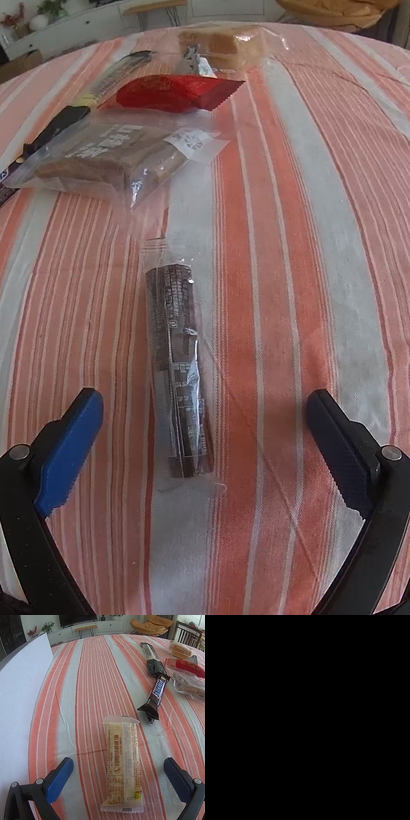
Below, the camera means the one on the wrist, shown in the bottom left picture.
the bread pack @ [180, 650] depth (from camera) (mm) = 204
depth of the long black packet @ [151, 658] (mm) = 202
point-to-point distance the pale yellow snack packet @ [122, 764]–the long black packet @ [151, 658] (mm) = 232
the bread pack @ [180, 650] ↔ the point at [125, 682] distance (mm) = 233
est. distance the point at [115, 690] to the red packet @ [189, 667] (mm) = 197
the pale yellow snack packet @ [122, 764] camera depth (mm) = 92
spatial distance the point at [108, 818] to the point at [122, 706] (mm) = 143
direct distance the point at [143, 802]–the point at [160, 787] (mm) = 25
